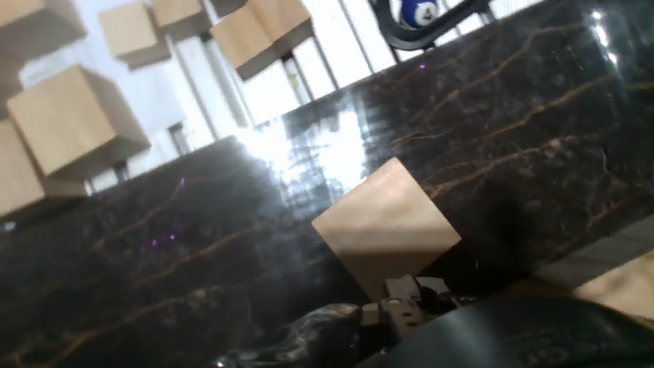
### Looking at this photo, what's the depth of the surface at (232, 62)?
29.0 cm

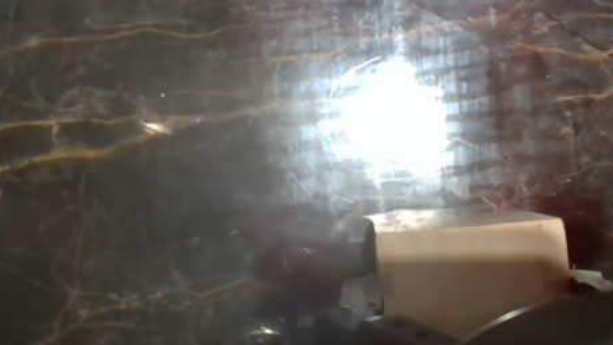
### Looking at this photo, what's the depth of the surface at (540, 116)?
24.0 cm

